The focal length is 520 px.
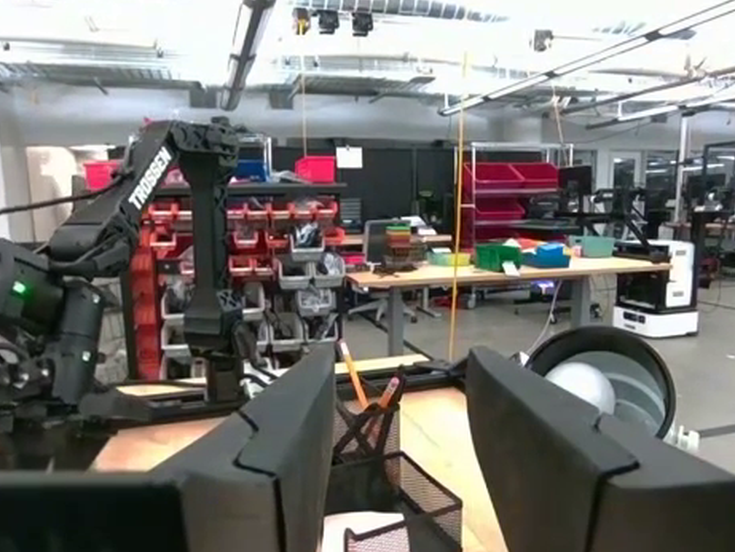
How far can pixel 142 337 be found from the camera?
7.831ft

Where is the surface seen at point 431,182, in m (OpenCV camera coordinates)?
(0.618, -0.909, 5.087)

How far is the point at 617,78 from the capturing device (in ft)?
17.696

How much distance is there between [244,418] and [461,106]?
5567mm

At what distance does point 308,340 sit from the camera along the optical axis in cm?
237.1

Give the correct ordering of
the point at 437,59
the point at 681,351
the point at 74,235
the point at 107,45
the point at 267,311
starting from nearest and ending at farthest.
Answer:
the point at 74,235 → the point at 267,311 → the point at 681,351 → the point at 107,45 → the point at 437,59

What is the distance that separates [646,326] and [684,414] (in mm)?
1439

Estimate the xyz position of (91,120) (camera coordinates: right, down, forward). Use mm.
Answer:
(-2666, -1502, 4881)

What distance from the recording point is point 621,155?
5.526 m

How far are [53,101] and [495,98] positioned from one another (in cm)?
435.3

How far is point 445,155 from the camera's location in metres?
5.121

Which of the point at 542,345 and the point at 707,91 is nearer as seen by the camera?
the point at 542,345

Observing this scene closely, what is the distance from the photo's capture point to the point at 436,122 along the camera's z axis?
5.413m

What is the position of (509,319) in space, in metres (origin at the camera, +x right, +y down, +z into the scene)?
(1.173, 0.364, 4.330)

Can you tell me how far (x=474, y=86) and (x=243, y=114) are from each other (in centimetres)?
234.7

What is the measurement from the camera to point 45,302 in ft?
1.478

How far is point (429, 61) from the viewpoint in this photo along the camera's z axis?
498.6cm

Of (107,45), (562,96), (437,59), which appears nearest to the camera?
(107,45)

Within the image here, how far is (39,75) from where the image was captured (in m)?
4.691

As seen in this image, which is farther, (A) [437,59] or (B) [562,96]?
(B) [562,96]

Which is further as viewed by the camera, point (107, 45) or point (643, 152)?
point (643, 152)

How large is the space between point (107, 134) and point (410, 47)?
3015 mm

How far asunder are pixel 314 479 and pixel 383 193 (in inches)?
195.17
